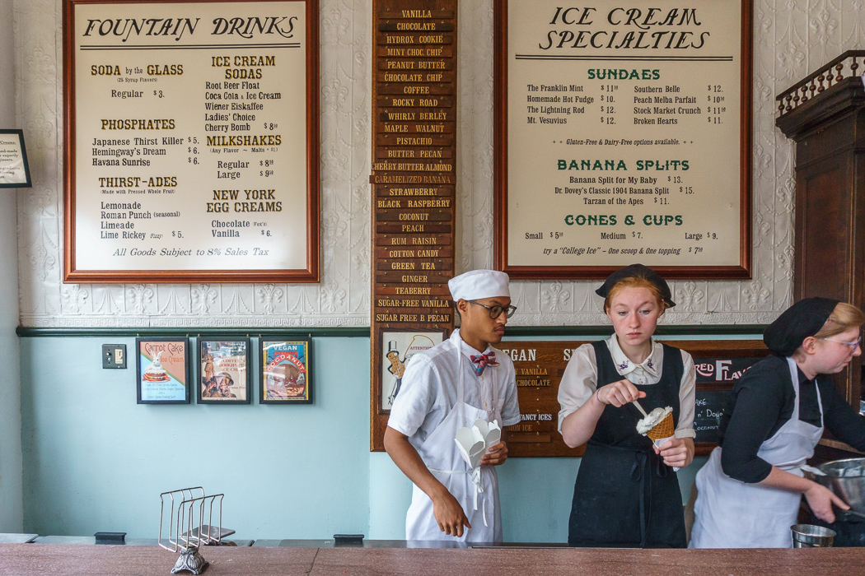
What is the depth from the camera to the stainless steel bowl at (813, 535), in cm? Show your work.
Opposite edges: (791, 535), (835, 534)
Real size parallel to the image plane ~ 10.9 cm
Size in pixels = sqrt((835 - 791)**2 + (535 - 534)**2) = 44 px
Focal length ~ 520 px
Distance = focal length * real size / size in pixels = 520 * 10.9 / 44 = 128.8 cm
